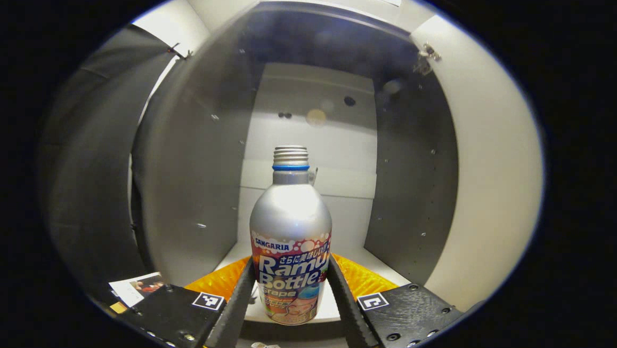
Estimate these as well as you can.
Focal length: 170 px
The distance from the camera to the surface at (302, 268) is 10.0 centimetres.
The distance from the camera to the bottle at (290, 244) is 9.6 centimetres.
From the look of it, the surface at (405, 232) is 25.0 centimetres from the camera.
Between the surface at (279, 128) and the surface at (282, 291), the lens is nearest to the surface at (282, 291).
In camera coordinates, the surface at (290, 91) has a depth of 31.2 centimetres.
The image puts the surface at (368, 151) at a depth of 33.2 centimetres.
